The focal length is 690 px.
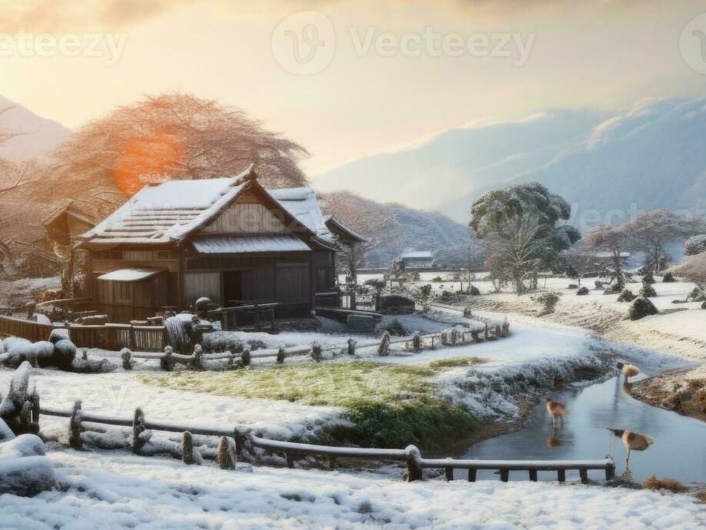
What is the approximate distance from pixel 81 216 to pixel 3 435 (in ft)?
107

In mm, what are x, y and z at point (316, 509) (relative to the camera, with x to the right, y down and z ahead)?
(-492, 3685, 10735)

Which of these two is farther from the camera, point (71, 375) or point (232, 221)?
point (232, 221)

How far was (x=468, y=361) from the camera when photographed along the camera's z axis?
2422 centimetres

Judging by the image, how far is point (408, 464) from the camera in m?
12.7

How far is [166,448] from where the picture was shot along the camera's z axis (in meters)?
14.4

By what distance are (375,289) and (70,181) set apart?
23531mm

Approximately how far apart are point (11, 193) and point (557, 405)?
40.7 meters

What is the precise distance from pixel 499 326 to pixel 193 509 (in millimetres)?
23207

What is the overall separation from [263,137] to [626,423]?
44061mm

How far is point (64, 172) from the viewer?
54001 mm

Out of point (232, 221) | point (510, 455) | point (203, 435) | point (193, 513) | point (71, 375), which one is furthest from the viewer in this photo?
point (232, 221)

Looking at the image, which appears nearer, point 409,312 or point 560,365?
point 560,365

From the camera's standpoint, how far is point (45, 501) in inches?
399

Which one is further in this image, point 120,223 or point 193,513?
point 120,223

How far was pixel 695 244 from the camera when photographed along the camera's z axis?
63009 mm

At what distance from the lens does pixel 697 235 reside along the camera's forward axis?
233 ft

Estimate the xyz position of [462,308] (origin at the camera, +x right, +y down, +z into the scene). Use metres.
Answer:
(7.95, 3.12, 48.86)

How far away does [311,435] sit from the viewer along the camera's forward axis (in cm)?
1552

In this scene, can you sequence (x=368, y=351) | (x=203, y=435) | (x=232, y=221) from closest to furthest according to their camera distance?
(x=203, y=435)
(x=368, y=351)
(x=232, y=221)

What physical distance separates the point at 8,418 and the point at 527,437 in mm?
12016

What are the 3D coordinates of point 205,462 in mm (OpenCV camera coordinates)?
(-2698, 3730, 13776)

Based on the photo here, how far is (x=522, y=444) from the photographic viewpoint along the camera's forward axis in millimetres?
17703
